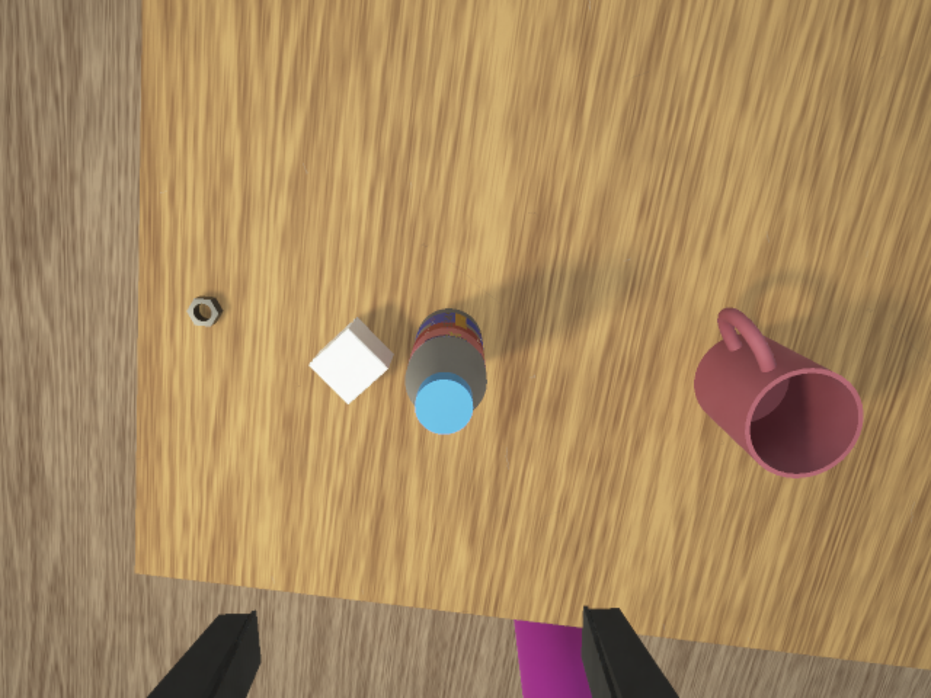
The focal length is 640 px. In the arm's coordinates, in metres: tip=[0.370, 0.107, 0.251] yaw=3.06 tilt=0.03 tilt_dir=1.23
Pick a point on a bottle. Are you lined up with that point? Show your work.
Bottle: at (447, 371)
Spot straight below the gripper: (442, 393)
Offset right in the image ≈ 0.003 m
Offset up in the image ≈ 0.006 m
Image right, in the arm's axes = (cos(yaw), sin(yaw)) = (cos(3.06), sin(3.06)) = (-0.997, 0.082)
Image up, in the arm's axes = (-sin(yaw), cos(yaw)) = (-0.082, -0.997)
Move = offset right · image right + offset up · image up = 0.003 · (-0.997, 0.082) + 0.006 · (-0.082, -0.997) = (-0.003, -0.006) m
Target = tip + move = (0.370, 0.107) + (-0.003, -0.006) = (0.367, 0.101) m
Length of the move = √((-0.003)² + (-0.006)²) = 0.007 m
Lined up (within 0.02 m)? 0.007 < 0.02, so yes
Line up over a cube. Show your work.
Cube: at (352, 361)
Spot straight below the gripper: (442, 393)
Offset right in the image ≈ -0.063 m
Offset up in the image ≈ -0.012 m, after correcting for the viewing angle (in raw pixels, the point is above the landing spot)
Image right, in the arm's axes = (cos(yaw), sin(yaw)) = (cos(3.06), sin(3.06)) = (-0.997, 0.082)
Image up, in the arm's axes = (-sin(yaw), cos(yaw)) = (-0.082, -0.997)
Move = offset right · image right + offset up · image up = -0.063 · (-0.997, 0.082) + (-0.012) · (-0.082, -0.997) = (0.064, 0.007) m
Target = tip + move = (0.370, 0.107) + (0.064, 0.007) = (0.434, 0.114) m
Length of the move = √(0.064² + 0.007²) = 0.064 m
Lined up before moving (within 0.02 m)? 0.064 ≥ 0.02, so no
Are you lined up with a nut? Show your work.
Nut: at (197, 314)
Spot straight below the gripper: (442, 393)
Offset right in the image ≈ -0.178 m
Offset up in the image ≈ 0.014 m
Image right, in the arm's axes = (cos(yaw), sin(yaw)) = (cos(3.06), sin(3.06)) = (-0.997, 0.082)
Image up, in the arm's axes = (-sin(yaw), cos(yaw)) = (-0.082, -0.997)
Move = offset right · image right + offset up · image up = -0.178 · (-0.997, 0.082) + 0.014 · (-0.082, -0.997) = (0.176, -0.029) m
Target = tip + move = (0.370, 0.107) + (0.176, -0.029) = (0.546, 0.078) m
Length of the move = √(0.176² + (-0.029)²) = 0.178 m
Lined up (within 0.02 m)? 0.178 ≥ 0.02, so no
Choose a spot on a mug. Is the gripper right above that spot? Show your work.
Mug: at (789, 413)
Spot straight below the gripper: (442, 393)
Offset right in the image ≈ 0.245 m
Offset up in the image ≈ -0.058 m
Image right, in the arm's axes = (cos(yaw), sin(yaw)) = (cos(3.06), sin(3.06)) = (-0.997, 0.082)
Image up, in the arm's axes = (-sin(yaw), cos(yaw)) = (-0.082, -0.997)
Move = offset right · image right + offset up · image up = 0.245 · (-0.997, 0.082) + (-0.058) · (-0.082, -0.997) = (-0.240, 0.078) m
Target = tip + move = (0.370, 0.107) + (-0.240, 0.078) = (0.130, 0.185) m
Length of the move = √((-0.240)² + 0.078²) = 0.252 m
Lined up (within 0.02 m)? 0.252 ≥ 0.02, so no
